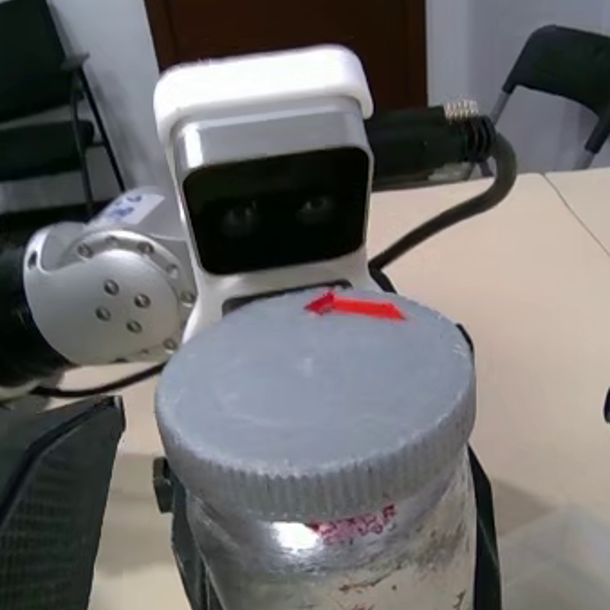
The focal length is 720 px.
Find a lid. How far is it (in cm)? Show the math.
Position in the image: (318, 406)
Endpoints: (157, 419), (473, 390)
Span in the image = √((473 - 157)² + (419 - 390)²) = 317 px
Physical span ≈ 4.3 cm
Distance = focal length · physical span / span in the image = 720 · 4.3 / 317 = 9.8 cm
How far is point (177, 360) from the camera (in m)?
0.111
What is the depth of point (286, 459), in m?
0.088
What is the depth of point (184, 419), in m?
0.097
